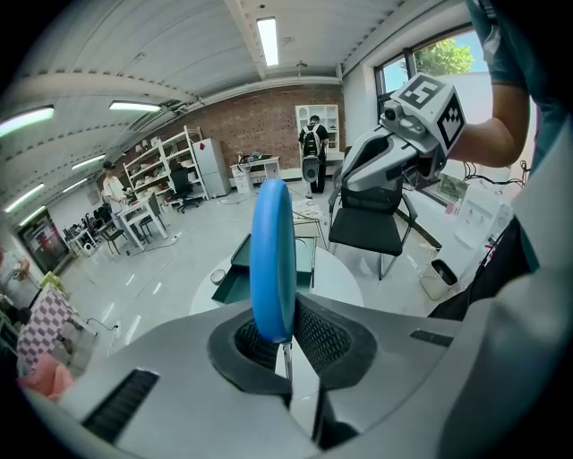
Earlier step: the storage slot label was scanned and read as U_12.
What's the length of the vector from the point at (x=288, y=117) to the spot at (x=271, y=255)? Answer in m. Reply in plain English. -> A string stretched from the point at (x=288, y=117) to the spot at (x=271, y=255) would measure 4.29 metres.
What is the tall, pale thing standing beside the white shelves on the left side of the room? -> It looks like a refrigerator.
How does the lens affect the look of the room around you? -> The wide-angle lens bends straight lines and leaves dark, rounded corners.
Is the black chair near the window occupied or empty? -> Empty
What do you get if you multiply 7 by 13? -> Multiplying 7 by 13 gives 91.
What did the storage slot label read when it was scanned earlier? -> U_12
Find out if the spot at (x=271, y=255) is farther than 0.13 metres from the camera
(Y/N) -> N
